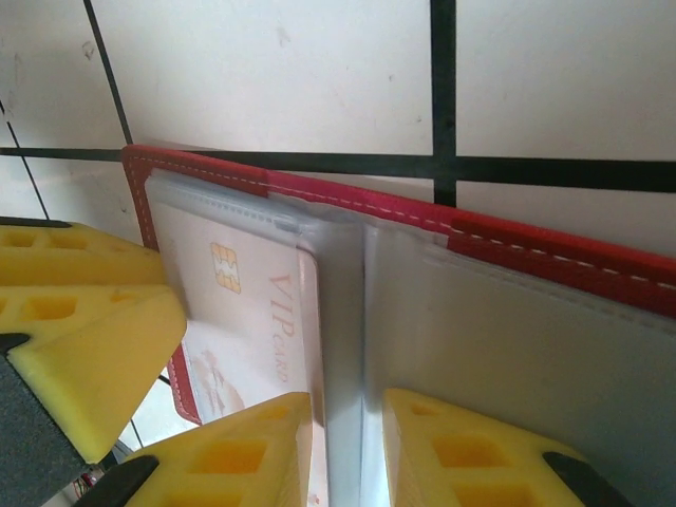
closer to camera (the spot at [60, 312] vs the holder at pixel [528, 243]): The holder at pixel [528, 243]
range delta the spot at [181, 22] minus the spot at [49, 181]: -0.086 meters
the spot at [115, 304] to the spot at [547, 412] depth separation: 0.029 meters
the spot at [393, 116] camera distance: 0.069 meters
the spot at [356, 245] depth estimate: 0.076 meters
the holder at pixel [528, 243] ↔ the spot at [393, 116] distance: 0.030 meters
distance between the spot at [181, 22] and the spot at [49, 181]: 0.126 meters
